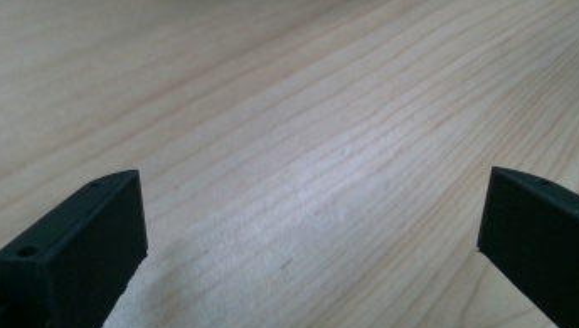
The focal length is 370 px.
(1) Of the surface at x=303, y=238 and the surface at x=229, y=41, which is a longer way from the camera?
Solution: The surface at x=229, y=41
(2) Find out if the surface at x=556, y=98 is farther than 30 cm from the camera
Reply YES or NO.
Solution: NO
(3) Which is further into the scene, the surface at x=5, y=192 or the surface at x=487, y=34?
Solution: The surface at x=487, y=34
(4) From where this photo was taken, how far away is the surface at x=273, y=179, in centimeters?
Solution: 13.2 cm
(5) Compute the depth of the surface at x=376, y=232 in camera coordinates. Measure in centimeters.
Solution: 13.0 cm
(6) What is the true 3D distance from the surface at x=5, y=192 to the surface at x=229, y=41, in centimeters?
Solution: 10.2 cm
